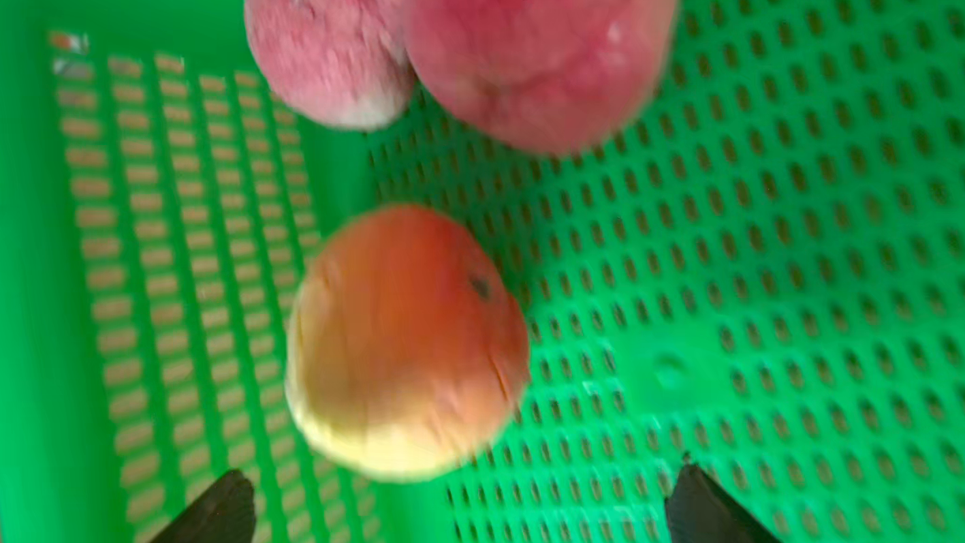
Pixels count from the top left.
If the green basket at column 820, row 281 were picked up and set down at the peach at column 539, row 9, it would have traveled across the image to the left.
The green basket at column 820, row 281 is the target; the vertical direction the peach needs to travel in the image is down.
